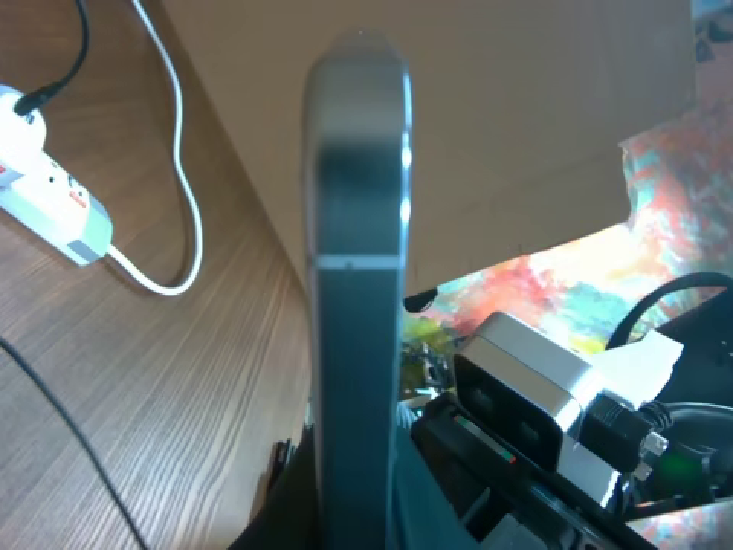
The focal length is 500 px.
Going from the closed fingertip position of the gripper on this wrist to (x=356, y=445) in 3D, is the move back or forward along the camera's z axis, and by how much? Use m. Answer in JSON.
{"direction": "back", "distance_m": 0.036}

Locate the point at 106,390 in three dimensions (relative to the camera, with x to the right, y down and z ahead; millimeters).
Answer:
(-222, 98, 416)

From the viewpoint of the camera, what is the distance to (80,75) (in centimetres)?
52.5

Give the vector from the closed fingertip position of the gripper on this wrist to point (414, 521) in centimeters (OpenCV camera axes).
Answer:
(0.8, -0.4, -3.6)

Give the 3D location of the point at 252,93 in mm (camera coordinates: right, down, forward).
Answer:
(-196, -311, 848)

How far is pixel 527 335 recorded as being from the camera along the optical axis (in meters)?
0.159

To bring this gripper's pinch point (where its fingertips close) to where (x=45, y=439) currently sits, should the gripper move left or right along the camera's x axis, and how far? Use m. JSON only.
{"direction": "left", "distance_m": 0.228}

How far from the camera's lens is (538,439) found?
0.161 m

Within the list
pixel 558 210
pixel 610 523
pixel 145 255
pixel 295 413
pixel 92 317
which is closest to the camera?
pixel 610 523

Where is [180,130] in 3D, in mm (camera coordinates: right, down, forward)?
(-268, -209, 711)

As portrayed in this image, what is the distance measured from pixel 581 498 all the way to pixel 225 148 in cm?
79.8

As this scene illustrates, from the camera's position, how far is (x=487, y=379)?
6.25 inches

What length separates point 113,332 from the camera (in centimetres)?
44.9

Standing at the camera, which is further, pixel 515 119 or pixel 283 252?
pixel 283 252

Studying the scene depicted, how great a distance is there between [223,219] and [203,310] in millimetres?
196

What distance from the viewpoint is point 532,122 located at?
86.0 cm

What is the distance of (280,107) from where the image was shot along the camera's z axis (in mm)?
856

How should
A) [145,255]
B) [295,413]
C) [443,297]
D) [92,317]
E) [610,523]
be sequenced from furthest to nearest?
[443,297]
[295,413]
[145,255]
[92,317]
[610,523]

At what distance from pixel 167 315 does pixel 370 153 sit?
1.762 feet

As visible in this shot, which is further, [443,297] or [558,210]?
[443,297]

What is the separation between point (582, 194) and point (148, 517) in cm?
85.2

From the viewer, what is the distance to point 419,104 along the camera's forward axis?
33.31 inches

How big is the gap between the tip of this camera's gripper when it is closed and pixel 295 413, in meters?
0.709

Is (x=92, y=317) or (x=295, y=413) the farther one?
(x=295, y=413)

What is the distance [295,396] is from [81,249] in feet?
1.484

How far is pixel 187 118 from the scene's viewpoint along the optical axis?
74.0 centimetres

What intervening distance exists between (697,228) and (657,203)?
27.1cm
